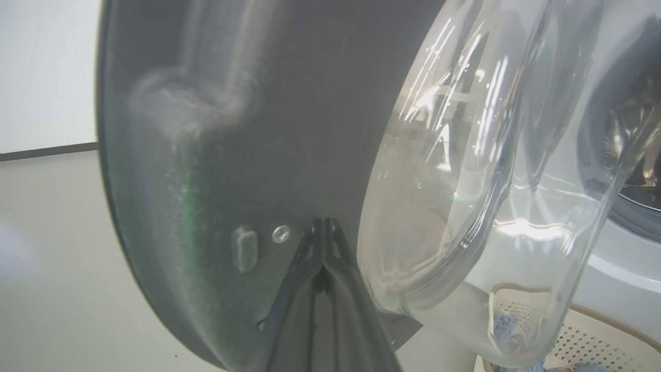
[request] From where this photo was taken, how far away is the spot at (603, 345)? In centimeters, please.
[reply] about 41.4 centimeters
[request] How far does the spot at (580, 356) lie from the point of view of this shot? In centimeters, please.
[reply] about 43.2 centimeters
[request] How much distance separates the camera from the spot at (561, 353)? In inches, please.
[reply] about 17.5 inches
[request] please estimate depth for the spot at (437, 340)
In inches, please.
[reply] about 19.9 inches
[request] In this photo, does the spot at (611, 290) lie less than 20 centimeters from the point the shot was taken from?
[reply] no
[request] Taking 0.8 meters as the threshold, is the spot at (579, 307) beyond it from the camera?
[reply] no
